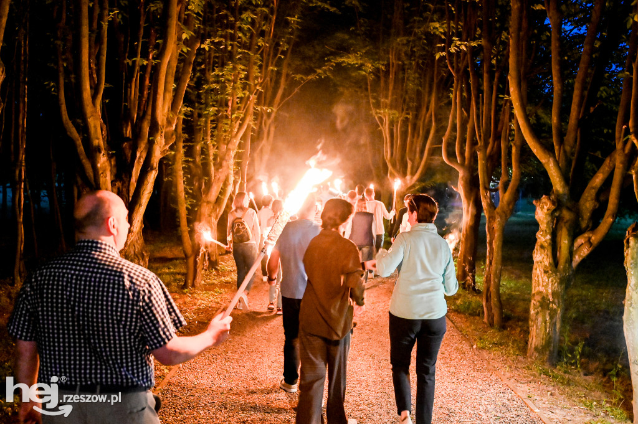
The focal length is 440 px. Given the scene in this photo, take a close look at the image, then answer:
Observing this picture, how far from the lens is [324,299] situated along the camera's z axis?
402 centimetres

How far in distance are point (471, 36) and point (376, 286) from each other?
6.58 metres

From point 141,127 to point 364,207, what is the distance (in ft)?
20.1

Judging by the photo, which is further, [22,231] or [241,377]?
[22,231]

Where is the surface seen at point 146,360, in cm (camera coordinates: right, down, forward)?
(-95, 82, 240)

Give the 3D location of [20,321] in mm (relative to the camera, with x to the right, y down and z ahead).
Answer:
(-1601, 589, 2342)

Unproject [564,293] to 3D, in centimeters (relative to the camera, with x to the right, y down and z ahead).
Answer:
(375, 124, 664)

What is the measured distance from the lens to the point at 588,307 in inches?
416

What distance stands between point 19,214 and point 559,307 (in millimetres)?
11406

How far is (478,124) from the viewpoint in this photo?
373 inches

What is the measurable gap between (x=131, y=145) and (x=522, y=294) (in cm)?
1018

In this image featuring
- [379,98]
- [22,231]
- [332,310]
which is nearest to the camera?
[332,310]

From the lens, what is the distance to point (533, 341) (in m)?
6.86

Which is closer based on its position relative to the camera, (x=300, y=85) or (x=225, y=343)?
(x=225, y=343)

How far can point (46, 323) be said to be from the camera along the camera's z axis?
2297mm

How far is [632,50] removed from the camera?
246 inches

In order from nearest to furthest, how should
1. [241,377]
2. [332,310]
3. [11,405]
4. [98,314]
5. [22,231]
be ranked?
[98,314] < [332,310] < [11,405] < [241,377] < [22,231]

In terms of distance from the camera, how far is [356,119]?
2505cm

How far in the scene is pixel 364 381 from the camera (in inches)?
229

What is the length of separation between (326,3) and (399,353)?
16928 millimetres

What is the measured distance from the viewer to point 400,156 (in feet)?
63.1

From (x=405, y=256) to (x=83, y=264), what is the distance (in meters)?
2.92
